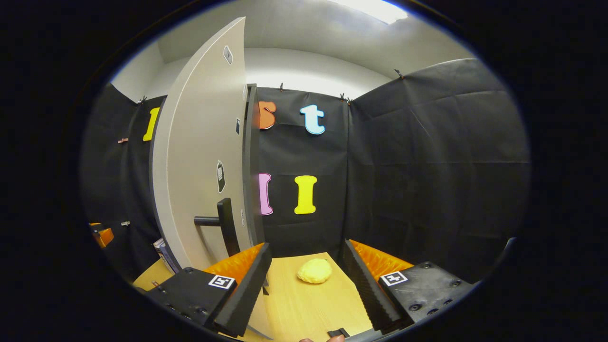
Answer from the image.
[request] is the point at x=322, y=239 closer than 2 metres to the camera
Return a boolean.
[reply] True
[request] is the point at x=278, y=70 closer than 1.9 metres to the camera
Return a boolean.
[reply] True
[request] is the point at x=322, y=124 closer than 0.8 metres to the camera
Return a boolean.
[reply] False
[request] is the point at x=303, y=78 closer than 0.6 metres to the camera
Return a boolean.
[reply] False
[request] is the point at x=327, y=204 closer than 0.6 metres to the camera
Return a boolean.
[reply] False
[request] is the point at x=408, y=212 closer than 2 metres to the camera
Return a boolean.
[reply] True
